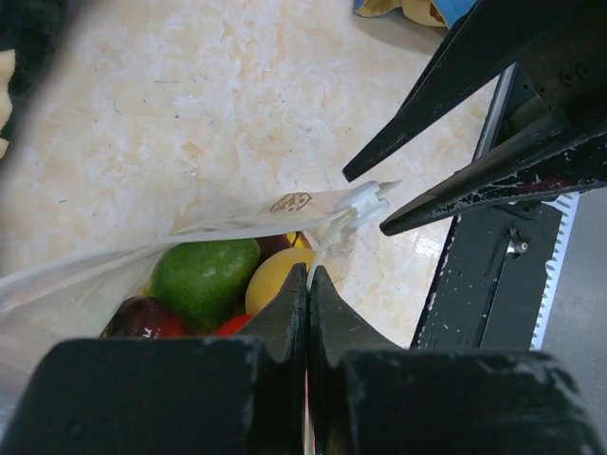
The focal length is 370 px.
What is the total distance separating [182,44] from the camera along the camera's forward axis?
1.254 feet

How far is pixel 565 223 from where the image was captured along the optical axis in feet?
1.335

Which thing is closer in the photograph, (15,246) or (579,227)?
(15,246)

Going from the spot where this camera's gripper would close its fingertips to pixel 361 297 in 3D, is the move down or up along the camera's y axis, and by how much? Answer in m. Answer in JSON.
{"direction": "down", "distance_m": 0.049}

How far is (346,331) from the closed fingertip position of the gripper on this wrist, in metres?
0.066

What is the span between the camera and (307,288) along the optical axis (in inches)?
4.75

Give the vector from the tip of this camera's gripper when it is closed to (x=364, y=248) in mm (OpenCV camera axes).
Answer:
(56, 2, 226)

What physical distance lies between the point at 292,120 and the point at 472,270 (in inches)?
9.63

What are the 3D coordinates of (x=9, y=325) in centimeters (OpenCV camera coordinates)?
(-25.4, 8.3, 31.1)

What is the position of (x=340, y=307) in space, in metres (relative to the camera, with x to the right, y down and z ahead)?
(0.009, 0.021, 0.100)

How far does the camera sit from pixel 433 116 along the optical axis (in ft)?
0.354

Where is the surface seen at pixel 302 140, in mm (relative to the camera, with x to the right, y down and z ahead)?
(-7, -91, 384)

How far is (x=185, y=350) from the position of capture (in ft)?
0.111

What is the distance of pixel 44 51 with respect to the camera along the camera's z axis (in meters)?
0.313

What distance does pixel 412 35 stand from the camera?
0.425m

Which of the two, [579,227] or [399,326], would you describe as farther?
[579,227]

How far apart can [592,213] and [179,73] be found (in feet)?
1.566

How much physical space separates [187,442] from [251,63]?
411mm

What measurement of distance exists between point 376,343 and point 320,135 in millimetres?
334

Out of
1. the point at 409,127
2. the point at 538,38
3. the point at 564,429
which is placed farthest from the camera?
the point at 409,127

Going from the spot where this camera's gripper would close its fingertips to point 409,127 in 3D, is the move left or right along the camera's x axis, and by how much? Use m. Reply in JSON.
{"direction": "right", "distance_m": 0.030}

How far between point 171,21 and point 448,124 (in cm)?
31.8

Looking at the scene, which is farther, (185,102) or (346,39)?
(346,39)

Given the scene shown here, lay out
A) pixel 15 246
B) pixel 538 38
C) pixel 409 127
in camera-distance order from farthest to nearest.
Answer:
pixel 15 246 > pixel 409 127 > pixel 538 38

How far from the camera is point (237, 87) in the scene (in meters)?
0.383

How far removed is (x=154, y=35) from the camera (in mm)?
379

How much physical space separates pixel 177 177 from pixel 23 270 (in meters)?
0.157
